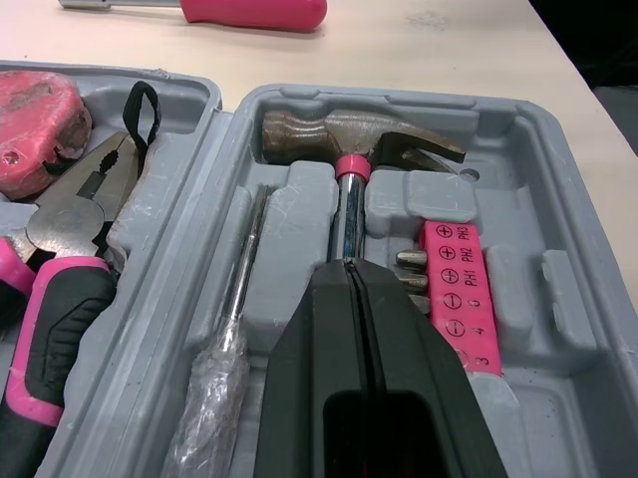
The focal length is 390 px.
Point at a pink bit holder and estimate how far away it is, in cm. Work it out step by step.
Position in the image: (454, 289)
Edge pixels: (430, 303), (491, 294)
Apparent size = √((491 − 430)² + (303 − 294)²) = 62 px
Real size ≈ 1.7 cm
Depth = focal length × real size ÷ apparent size = 390 × 1.7 ÷ 62 = 10.7 cm
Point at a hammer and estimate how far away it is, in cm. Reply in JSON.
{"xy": [349, 140], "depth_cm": 14.0}
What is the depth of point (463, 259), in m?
0.11
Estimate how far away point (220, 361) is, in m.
0.09
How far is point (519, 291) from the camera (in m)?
0.11
